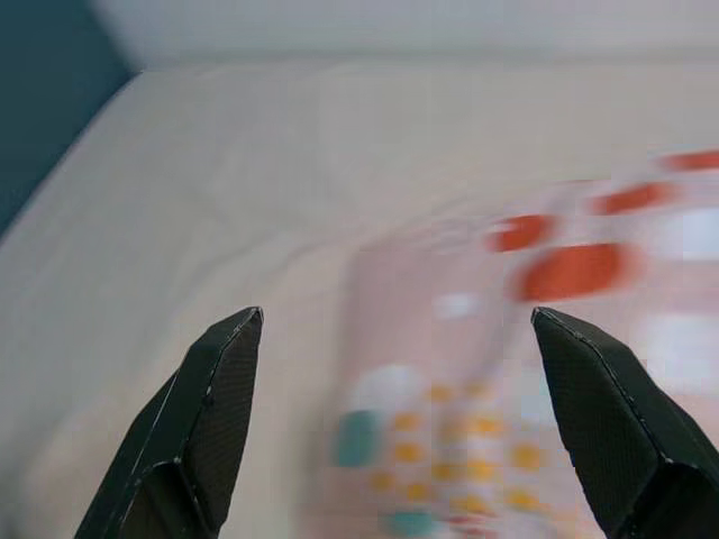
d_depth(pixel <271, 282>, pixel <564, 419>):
47 centimetres.
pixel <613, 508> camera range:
8 centimetres.
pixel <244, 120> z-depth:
78 centimetres.
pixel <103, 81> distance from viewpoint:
89 centimetres.
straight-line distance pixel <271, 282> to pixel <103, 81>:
63 centimetres.
